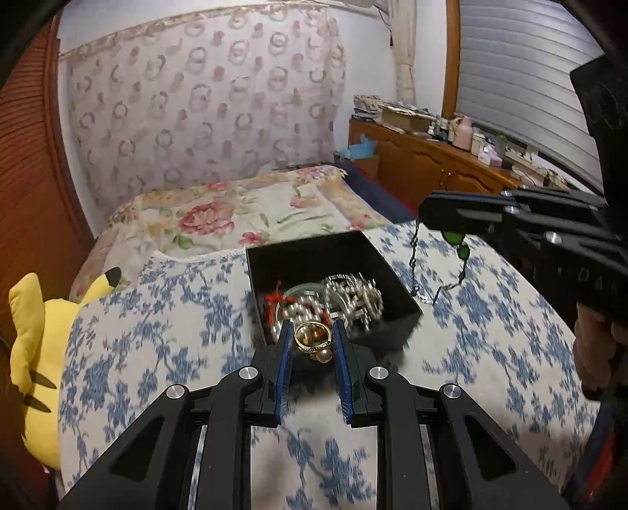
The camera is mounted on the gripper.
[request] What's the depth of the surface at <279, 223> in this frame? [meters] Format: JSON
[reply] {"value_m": 0.929}
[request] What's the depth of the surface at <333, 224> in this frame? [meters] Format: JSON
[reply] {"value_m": 0.913}
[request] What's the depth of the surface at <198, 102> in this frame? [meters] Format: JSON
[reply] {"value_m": 1.351}
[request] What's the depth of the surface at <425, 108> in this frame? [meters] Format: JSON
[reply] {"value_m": 1.566}
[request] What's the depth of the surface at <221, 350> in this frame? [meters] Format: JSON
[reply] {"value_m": 0.214}
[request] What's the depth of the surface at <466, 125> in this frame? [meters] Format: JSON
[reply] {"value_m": 1.171}
